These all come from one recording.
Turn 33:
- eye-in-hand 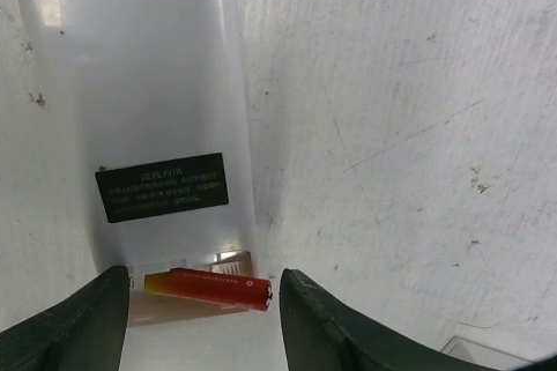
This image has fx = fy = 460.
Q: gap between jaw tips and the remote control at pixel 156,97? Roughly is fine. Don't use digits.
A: six centimetres
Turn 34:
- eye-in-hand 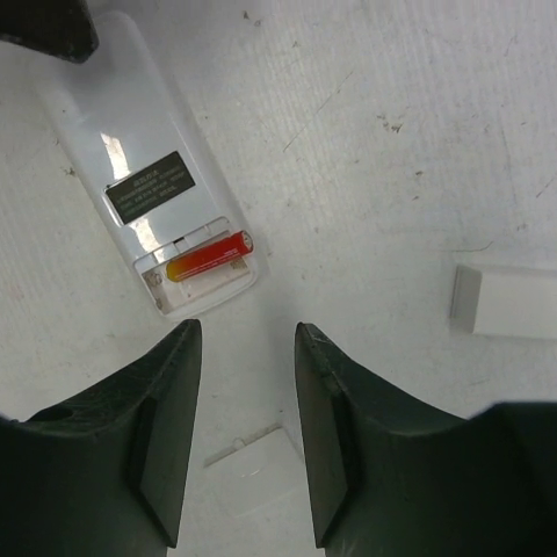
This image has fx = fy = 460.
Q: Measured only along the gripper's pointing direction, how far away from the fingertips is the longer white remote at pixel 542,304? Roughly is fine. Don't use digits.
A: four centimetres
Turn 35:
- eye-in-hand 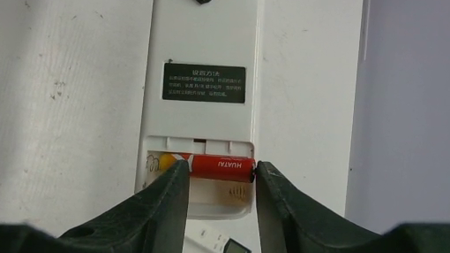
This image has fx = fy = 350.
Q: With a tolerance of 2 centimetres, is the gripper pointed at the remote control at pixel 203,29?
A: nope
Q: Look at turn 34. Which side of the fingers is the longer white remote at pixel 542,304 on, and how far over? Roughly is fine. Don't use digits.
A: thirteen centimetres right
